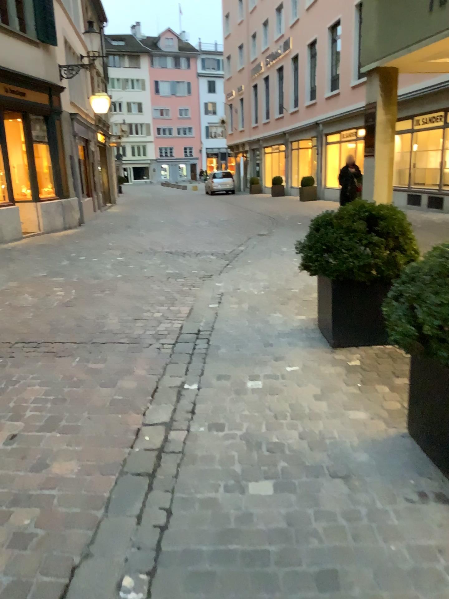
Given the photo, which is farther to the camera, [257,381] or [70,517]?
[257,381]

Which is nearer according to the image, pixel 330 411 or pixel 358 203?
pixel 330 411

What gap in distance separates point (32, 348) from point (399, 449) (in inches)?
105

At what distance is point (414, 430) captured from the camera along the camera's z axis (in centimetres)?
219

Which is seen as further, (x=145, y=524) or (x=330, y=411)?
(x=330, y=411)

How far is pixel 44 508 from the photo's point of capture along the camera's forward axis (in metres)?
1.94

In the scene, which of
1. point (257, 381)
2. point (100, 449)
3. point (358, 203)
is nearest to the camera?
point (100, 449)

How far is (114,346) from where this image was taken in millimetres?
3729

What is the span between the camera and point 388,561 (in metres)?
1.62

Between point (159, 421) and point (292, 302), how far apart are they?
2.45 metres

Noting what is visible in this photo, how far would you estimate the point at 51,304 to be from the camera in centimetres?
493

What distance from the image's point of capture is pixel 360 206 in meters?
3.61

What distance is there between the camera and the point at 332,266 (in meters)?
3.35

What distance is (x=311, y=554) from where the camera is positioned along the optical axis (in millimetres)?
1666

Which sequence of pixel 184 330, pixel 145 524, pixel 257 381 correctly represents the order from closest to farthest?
1. pixel 145 524
2. pixel 257 381
3. pixel 184 330

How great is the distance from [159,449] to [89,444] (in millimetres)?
346

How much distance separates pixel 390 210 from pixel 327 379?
1333 millimetres

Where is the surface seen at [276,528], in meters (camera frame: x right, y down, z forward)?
(0.19, 0.85, 1.79)

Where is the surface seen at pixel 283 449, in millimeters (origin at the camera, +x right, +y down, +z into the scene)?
(277, 729, 2307)

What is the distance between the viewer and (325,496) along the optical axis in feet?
6.45

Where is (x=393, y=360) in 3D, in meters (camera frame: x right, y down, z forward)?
(1.11, 0.44, 3.24)

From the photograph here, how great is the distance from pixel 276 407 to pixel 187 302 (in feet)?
7.73

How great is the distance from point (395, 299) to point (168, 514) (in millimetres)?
1279
